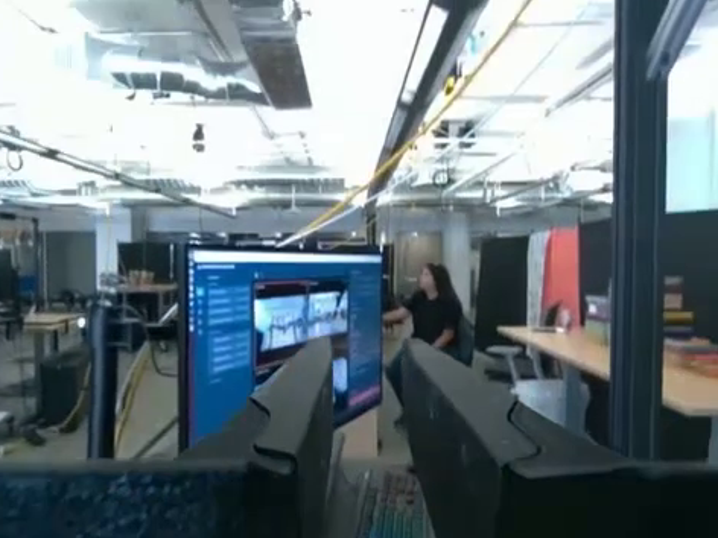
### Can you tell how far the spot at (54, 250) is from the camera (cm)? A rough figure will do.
465

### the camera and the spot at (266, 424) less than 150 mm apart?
Yep.

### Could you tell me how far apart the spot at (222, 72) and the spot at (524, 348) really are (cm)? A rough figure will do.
305

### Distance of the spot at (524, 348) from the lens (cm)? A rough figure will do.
360

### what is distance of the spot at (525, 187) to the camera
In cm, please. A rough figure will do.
482

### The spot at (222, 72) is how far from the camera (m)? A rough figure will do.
3.72

